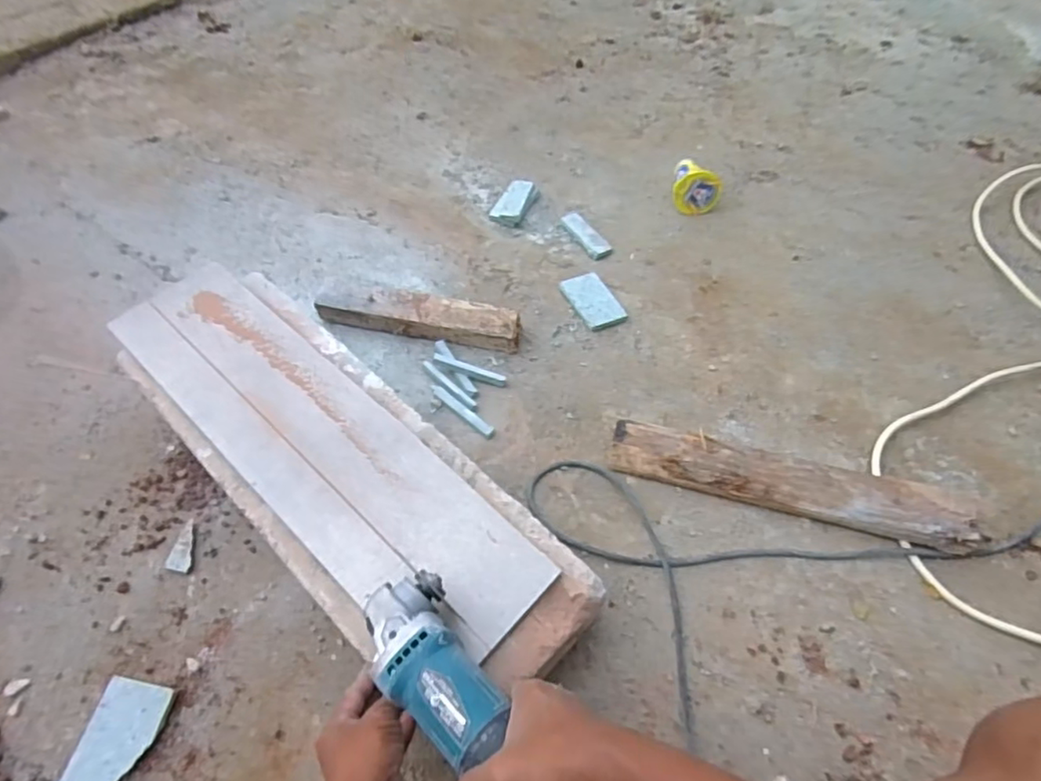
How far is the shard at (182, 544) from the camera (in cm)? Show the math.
Edge pixels: (193, 520), (175, 572)
True size ≈ 6.3 cm
Size in the image = √((193 − 175)² + (572 − 520)²) = 55 px
Focal length ≈ 610 px
Distance = focal length × true size ÷ size in the image = 610 × 6.3 ÷ 55 = 69.9 cm
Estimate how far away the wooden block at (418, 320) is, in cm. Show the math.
Edge pixels: (317, 298), (520, 332)
True size ≈ 29.0 cm
Size in the image = √((520 − 317)² + (332 − 298)²) = 206 px
Distance = focal length × true size ÷ size in the image = 610 × 29.0 ÷ 206 = 85.9 cm
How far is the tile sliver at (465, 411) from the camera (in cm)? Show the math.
Edge pixels: (431, 386), (492, 435)
True size ≈ 10.1 cm
Size in the image = √((492 − 431)² + (435 − 386)²) = 78 px
Distance = focal length × true size ÷ size in the image = 610 × 10.1 ÷ 78 = 79.0 cm
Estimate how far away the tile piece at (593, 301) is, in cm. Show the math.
Edge pixels: (574, 277), (612, 326)
True size ≈ 9.0 cm
Size in the image = √((612 − 574)² + (326 − 277)²) = 62 px
Distance = focal length × true size ÷ size in the image = 610 × 9.0 ÷ 62 = 88.5 cm
